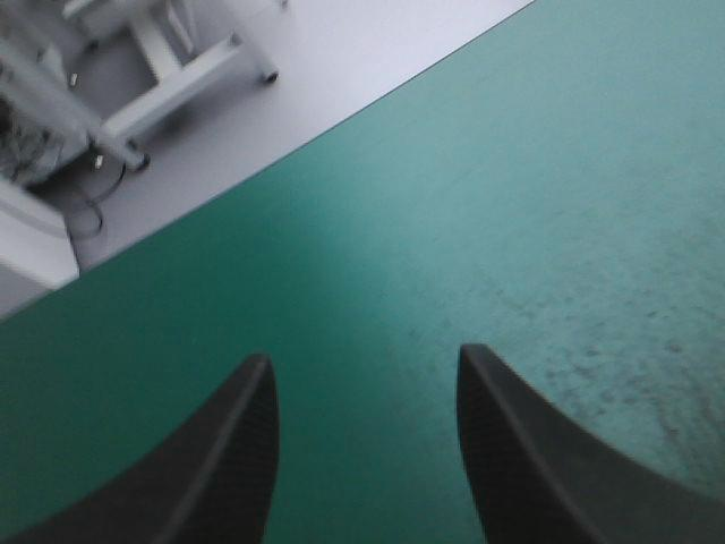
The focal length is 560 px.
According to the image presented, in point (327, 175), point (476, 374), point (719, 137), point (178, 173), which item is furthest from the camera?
point (178, 173)

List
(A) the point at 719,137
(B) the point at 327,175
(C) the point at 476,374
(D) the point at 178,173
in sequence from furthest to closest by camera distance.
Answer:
(D) the point at 178,173 → (B) the point at 327,175 → (A) the point at 719,137 → (C) the point at 476,374

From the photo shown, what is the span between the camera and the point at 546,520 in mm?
68

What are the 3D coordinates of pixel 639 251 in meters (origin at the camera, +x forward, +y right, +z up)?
(0.405, 0.202, -0.005)

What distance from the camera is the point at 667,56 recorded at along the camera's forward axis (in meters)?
0.478

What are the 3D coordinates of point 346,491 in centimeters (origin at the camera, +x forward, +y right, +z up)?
(39.6, -0.8, -17.4)

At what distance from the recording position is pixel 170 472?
0.250 ft

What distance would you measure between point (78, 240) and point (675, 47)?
170.8 cm

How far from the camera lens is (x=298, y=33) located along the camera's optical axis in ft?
6.234

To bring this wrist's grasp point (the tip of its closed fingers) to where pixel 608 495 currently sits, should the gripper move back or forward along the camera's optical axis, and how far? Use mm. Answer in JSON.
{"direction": "back", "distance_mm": 55}

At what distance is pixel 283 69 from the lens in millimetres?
1827

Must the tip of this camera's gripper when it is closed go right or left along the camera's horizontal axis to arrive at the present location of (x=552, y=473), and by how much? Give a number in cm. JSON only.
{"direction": "right", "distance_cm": 2.3}

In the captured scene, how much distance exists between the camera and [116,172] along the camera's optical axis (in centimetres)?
185.8

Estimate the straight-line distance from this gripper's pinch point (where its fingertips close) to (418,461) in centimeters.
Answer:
29.6

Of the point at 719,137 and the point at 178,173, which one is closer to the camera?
the point at 719,137

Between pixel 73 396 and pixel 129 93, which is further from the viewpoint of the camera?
pixel 129 93

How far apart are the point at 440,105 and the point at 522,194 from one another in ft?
0.447

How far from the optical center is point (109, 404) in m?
0.509

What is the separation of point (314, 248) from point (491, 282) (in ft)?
0.544

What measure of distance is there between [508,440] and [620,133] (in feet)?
1.432

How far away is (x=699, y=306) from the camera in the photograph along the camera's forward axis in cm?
37.4

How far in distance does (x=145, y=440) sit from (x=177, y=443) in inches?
17.38

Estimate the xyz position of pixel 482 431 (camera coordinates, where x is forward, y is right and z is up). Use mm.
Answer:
(99, 22, -33)

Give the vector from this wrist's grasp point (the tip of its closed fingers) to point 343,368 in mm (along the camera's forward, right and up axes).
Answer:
(323, -13, -67)

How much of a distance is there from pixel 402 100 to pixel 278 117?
120.6cm

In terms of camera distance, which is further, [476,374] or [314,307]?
[314,307]

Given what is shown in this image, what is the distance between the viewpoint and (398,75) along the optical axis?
1.622m
